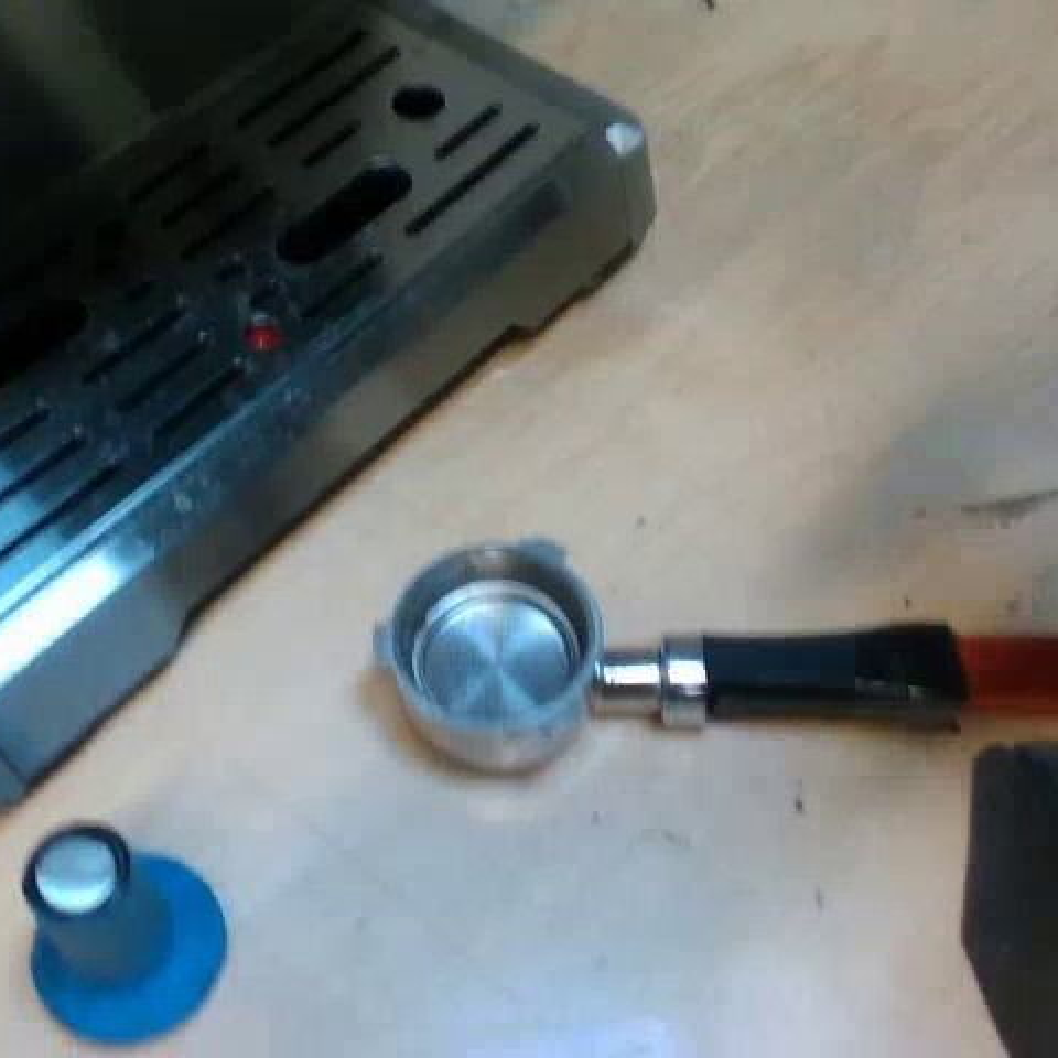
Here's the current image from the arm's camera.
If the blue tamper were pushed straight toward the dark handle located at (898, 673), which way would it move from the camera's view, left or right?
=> Right.
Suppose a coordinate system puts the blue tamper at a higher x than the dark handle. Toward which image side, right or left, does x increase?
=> Left.
